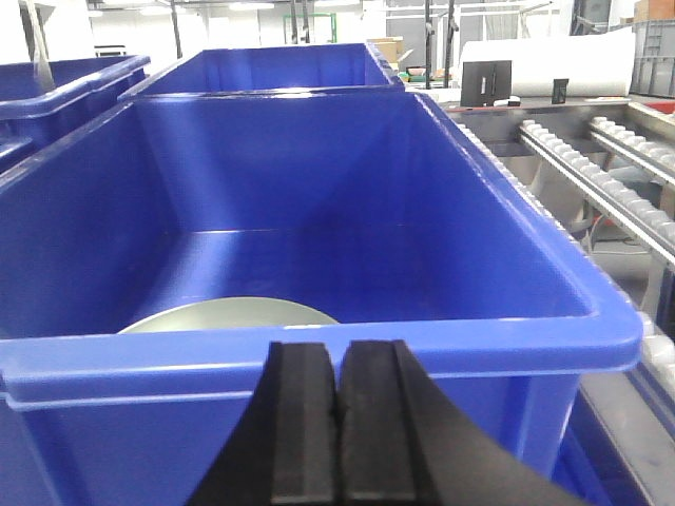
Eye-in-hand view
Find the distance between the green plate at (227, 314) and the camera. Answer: 44.8 cm
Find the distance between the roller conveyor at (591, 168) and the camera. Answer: 89.8 cm
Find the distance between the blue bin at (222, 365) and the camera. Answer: 18.5 cm
